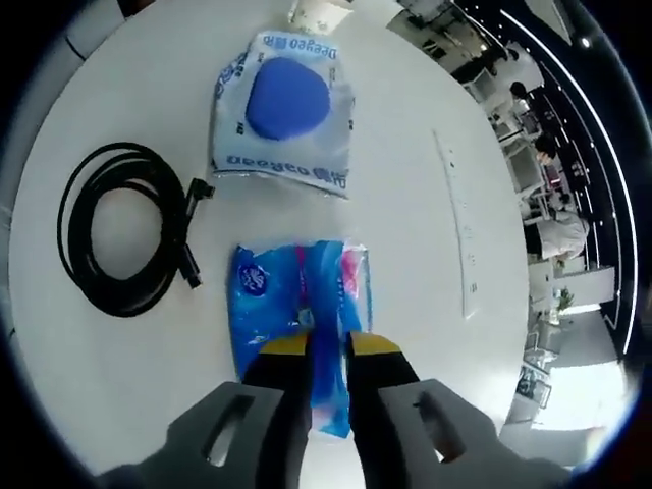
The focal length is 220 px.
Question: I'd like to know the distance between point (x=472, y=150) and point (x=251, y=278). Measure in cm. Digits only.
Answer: 49.9

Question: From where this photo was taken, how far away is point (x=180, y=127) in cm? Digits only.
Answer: 12.1

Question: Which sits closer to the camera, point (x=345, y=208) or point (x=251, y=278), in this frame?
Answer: point (x=251, y=278)

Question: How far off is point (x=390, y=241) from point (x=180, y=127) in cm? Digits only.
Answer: 20.7

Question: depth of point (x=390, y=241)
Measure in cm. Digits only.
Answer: 19.4

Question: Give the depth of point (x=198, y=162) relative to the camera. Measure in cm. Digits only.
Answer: 12.6

